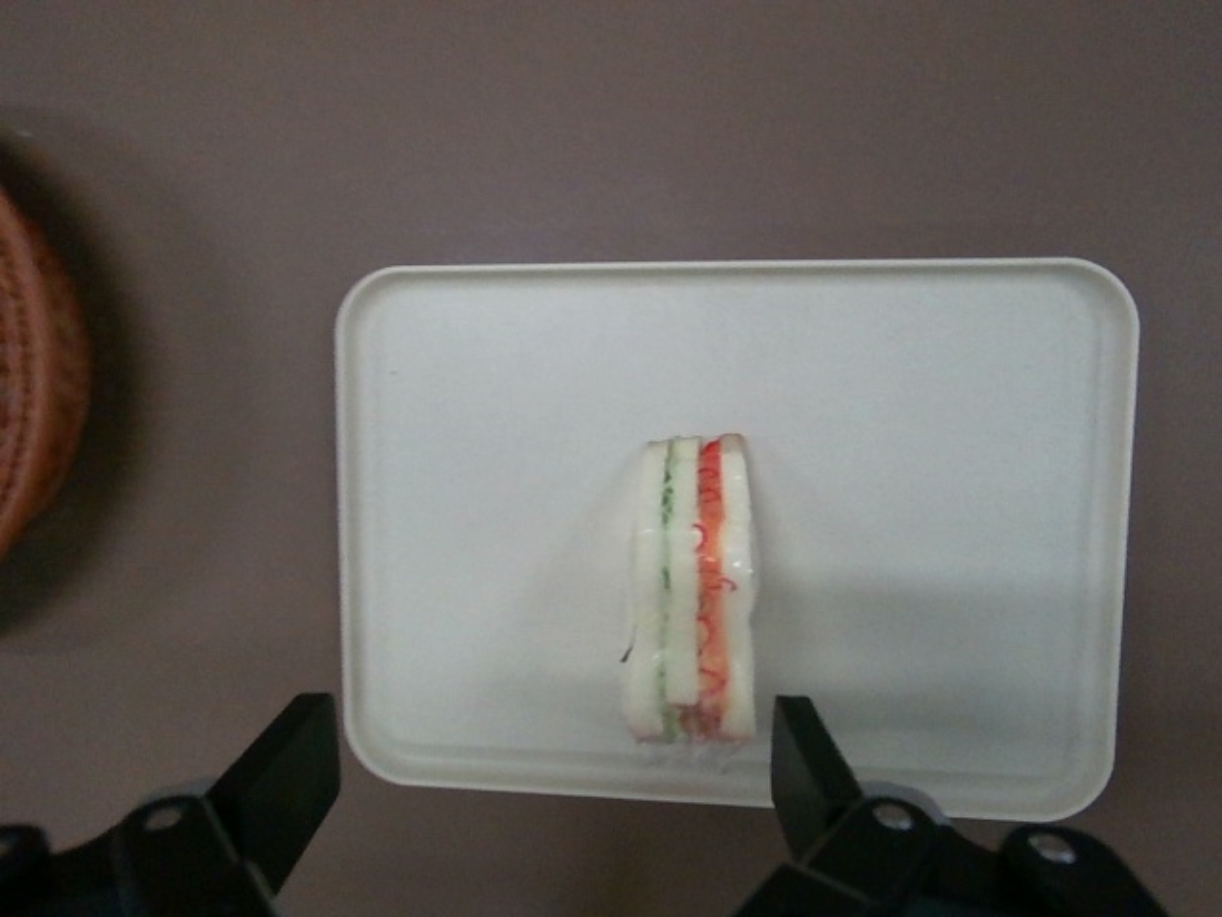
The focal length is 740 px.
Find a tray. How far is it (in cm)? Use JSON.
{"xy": [917, 423], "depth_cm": 35.3}
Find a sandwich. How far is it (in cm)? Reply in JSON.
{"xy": [690, 589], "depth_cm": 30.7}
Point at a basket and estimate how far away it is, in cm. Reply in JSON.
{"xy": [35, 411], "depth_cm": 34.1}
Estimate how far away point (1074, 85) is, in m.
0.337
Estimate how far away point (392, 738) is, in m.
0.393
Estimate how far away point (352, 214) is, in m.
0.378
